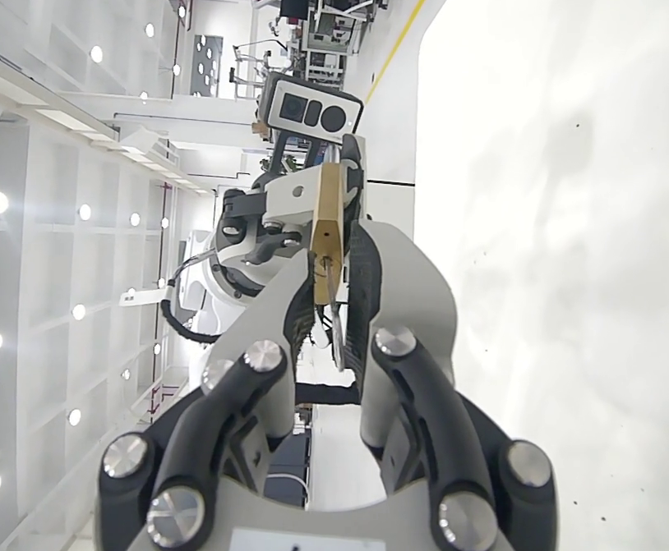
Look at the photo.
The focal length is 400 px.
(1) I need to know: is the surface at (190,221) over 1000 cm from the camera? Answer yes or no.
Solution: No
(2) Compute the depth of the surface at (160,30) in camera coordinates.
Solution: 582 cm
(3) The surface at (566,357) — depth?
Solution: 29 cm
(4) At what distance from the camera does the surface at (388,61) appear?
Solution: 380 cm
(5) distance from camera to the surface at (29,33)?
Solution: 330 cm
